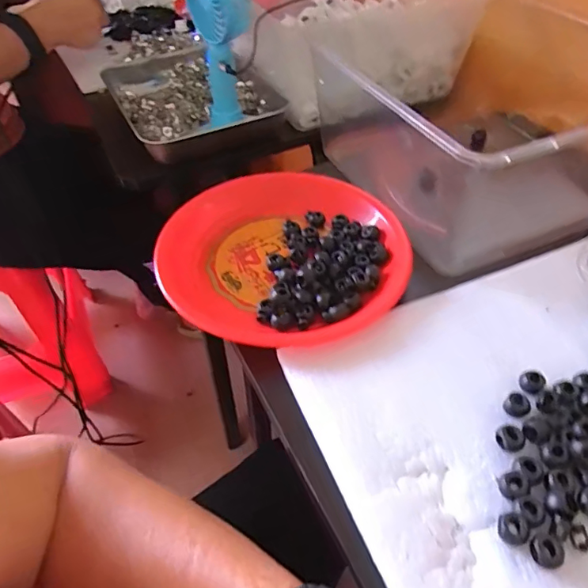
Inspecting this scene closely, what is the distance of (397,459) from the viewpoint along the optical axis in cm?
34.9

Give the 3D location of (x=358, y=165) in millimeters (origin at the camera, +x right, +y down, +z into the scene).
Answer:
(77, -158, 604)

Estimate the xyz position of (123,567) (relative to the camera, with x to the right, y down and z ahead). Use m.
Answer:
(-0.093, 0.147, 0.284)

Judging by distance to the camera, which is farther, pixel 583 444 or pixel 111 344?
pixel 111 344

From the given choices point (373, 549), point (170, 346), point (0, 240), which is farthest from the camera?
point (170, 346)

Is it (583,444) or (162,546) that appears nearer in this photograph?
(162,546)

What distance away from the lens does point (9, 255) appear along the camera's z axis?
87.0 cm

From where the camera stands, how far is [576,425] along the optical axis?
0.353 metres

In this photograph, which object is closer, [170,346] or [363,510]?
[363,510]

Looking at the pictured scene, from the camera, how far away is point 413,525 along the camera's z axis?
32.2cm

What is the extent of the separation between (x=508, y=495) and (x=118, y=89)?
0.678 meters

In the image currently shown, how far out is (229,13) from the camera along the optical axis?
519 mm

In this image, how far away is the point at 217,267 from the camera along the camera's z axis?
0.473 metres

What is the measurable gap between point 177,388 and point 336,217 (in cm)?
86.2

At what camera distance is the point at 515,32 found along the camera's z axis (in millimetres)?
648

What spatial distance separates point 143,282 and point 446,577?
81.1 centimetres

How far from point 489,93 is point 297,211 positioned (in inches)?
15.38

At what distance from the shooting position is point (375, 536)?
320mm

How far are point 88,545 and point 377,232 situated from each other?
1.133 ft

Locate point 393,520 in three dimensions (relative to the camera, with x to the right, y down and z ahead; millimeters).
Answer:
(61, 137, 323)

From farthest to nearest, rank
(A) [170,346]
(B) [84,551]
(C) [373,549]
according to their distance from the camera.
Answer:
1. (A) [170,346]
2. (C) [373,549]
3. (B) [84,551]

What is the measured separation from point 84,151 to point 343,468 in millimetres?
669

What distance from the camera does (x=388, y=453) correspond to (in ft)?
1.152
